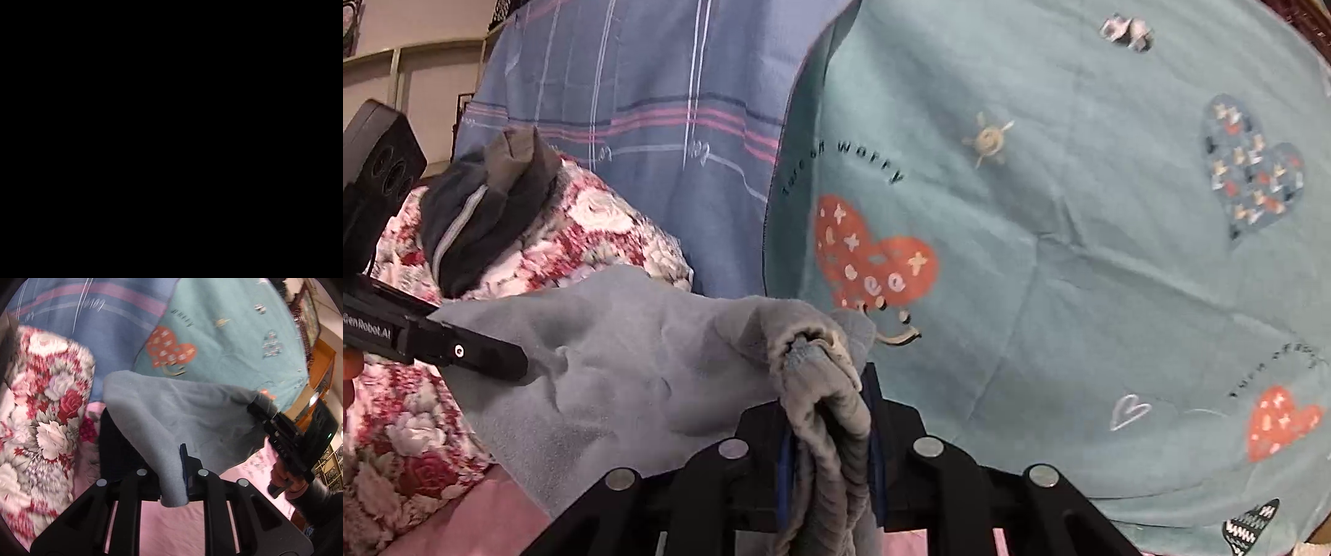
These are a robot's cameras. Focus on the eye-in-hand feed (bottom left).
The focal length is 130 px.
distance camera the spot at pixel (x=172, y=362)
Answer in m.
0.374 metres, roughly.
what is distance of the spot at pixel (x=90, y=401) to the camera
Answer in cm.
Looks like 30.6 centimetres.
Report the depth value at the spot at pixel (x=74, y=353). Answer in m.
About 0.182 metres.
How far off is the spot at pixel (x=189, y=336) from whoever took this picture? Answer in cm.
Estimated at 31.1 centimetres.
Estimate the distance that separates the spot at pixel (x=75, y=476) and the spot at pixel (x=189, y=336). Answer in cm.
The distance is about 43.6 centimetres.
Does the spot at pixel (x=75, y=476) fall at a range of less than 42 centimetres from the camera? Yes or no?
Yes
